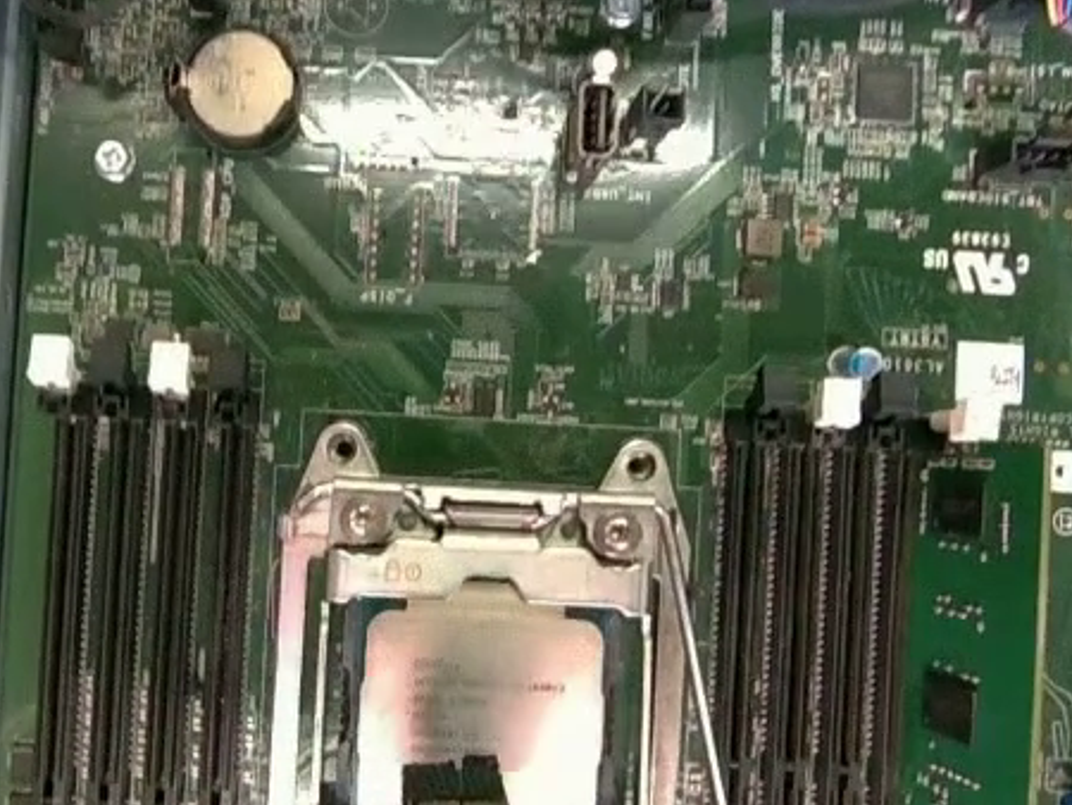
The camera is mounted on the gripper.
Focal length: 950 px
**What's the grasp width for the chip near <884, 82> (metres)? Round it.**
roughly 0.01 m

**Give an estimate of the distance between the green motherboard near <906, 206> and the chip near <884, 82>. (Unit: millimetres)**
roughly 24 mm

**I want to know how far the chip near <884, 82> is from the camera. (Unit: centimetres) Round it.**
roughly 18 cm

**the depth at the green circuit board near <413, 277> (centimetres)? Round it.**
roughly 18 cm

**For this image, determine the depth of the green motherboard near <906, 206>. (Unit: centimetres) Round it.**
roughly 18 cm

